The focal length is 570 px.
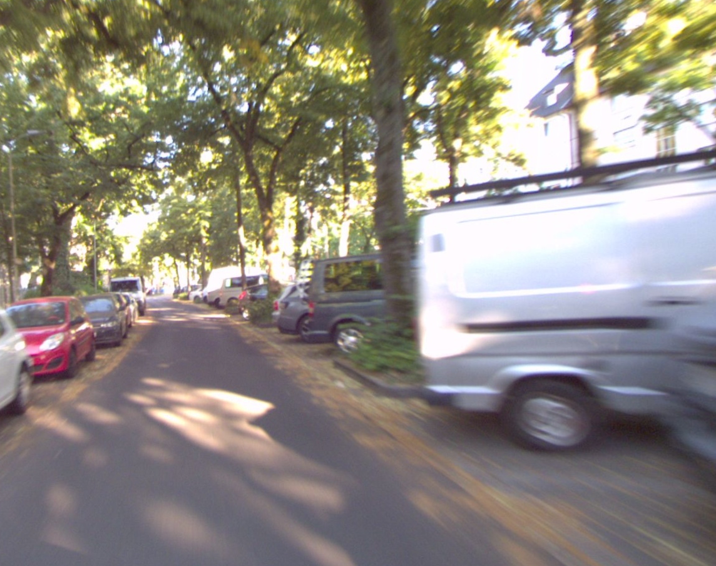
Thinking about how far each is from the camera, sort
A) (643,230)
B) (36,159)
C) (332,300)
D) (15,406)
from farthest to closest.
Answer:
(36,159) > (332,300) > (15,406) > (643,230)

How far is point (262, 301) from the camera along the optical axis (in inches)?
827

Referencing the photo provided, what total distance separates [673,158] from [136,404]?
45716 millimetres

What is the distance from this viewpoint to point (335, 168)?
95.4 ft

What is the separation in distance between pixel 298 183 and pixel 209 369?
2120 cm

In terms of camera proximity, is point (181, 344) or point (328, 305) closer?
point (328, 305)

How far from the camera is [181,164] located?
2678cm

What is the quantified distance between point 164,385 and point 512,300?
5.99 metres

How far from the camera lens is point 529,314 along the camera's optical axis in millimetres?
5063

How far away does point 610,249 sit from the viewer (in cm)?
501

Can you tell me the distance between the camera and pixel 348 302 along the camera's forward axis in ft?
36.2

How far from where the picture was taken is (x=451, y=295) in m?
5.18

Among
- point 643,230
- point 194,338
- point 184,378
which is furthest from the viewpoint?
point 194,338

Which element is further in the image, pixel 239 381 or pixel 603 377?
pixel 239 381

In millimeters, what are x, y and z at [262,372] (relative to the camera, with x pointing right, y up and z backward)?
(-1803, -1640, -10385)

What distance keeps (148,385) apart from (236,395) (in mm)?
1762

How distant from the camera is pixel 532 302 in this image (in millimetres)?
5078

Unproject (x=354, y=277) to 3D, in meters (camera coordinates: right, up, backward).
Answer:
(-0.19, 0.10, -11.04)

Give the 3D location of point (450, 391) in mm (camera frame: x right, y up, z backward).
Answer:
(701, -923, -5256)

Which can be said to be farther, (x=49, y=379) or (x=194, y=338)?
(x=194, y=338)

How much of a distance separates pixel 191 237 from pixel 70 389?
52.1 meters

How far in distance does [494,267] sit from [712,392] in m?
2.15

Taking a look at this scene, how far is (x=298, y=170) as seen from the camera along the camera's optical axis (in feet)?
100
